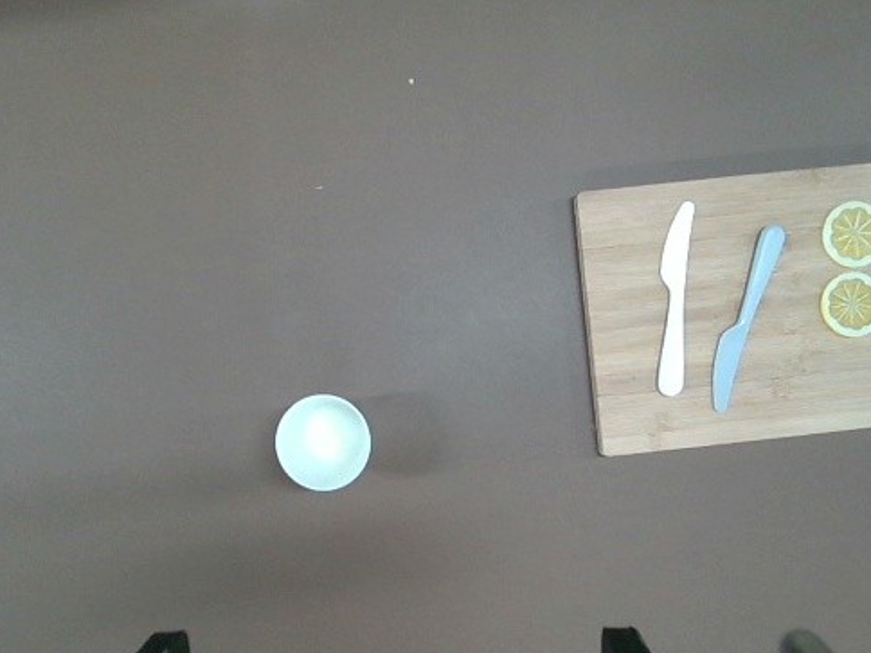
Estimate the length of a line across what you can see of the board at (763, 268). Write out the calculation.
Physical size ≈ 23.7 cm
Endpoints: (753, 175), (782, 438)
Size in pixels = √((782 − 753)² + (438 − 175)²) = 265 px
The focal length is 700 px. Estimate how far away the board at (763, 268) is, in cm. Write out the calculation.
Depth = focal length × physical size ÷ size in pixels = 700 × 23.7 ÷ 265 = 62.6 cm
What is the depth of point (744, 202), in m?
0.617
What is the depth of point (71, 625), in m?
0.635
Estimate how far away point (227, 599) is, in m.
0.637
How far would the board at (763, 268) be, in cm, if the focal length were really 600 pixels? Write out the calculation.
Depth = focal length × physical size ÷ size in pixels = 600 × 23.7 ÷ 265 = 53.7 cm
